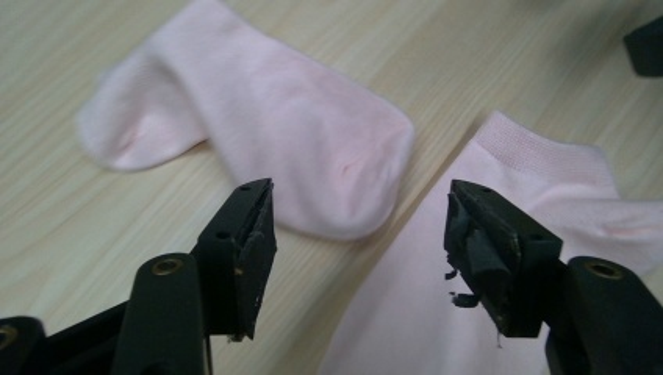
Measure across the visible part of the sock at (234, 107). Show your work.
Actual size ≈ 16.4 cm
Opposite edges: (116, 68), (406, 165)
Size in the image = √((406 − 116)² + (165 − 68)²) = 306 px
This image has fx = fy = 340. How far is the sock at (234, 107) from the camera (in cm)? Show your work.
Distance from the camera = focal length × actual size / size in the image = 340 × 16.4 / 306 = 18.2 cm
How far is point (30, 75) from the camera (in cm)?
18.4
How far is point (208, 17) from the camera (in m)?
0.195
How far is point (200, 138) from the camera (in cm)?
17.0
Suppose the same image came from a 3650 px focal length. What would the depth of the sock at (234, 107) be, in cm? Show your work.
Distance from the camera = focal length × actual size / size in the image = 3650 × 16.4 / 306 = 195.6 cm
